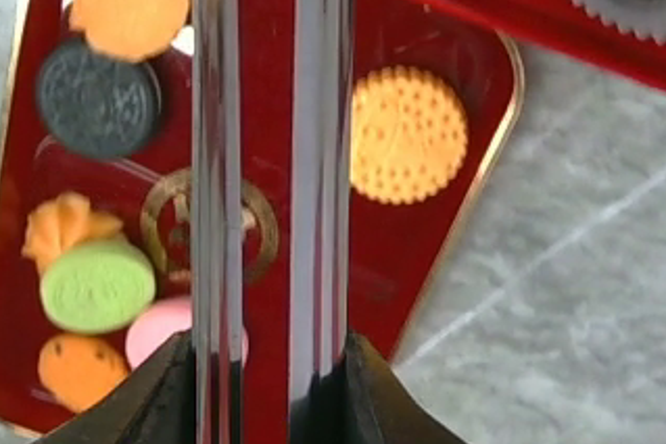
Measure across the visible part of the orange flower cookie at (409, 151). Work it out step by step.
Actual size ≈ 4.7 cm
Edges: (409, 69), (409, 203)
Size in the image = 203 - 69 = 134 px
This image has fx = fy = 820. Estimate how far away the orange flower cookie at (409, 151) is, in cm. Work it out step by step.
Distance from the camera = focal length * actual size / size in the image = 820 * 4.7 / 134 = 28.8 cm
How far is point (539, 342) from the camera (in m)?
0.336
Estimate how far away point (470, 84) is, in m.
0.278
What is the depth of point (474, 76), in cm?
27.6
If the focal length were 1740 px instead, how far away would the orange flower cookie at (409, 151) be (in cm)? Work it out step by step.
Distance from the camera = focal length * actual size / size in the image = 1740 * 4.7 / 134 = 61.0 cm
